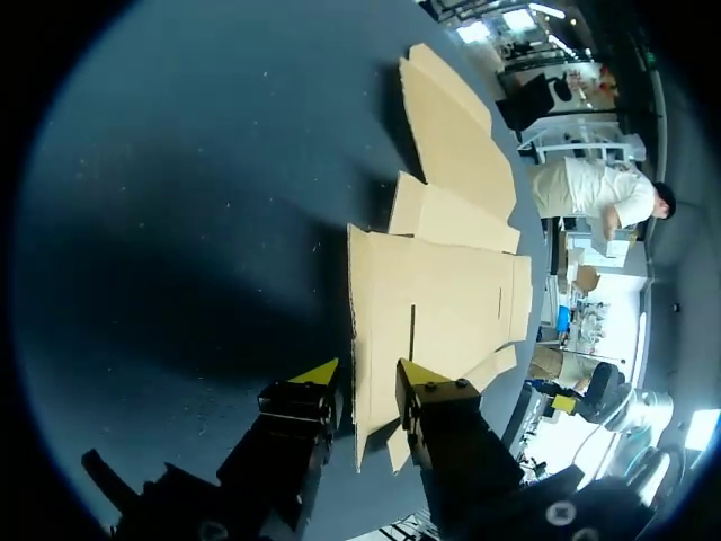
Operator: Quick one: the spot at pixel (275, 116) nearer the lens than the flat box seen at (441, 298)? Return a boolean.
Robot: true
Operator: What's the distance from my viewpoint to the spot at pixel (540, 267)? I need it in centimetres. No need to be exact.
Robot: 53 centimetres
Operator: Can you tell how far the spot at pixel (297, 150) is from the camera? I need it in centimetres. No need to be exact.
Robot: 10 centimetres
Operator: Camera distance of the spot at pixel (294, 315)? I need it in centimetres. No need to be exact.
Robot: 11 centimetres
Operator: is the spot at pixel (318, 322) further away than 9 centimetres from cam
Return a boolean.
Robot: true
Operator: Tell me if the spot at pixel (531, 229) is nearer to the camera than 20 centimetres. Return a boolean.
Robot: false
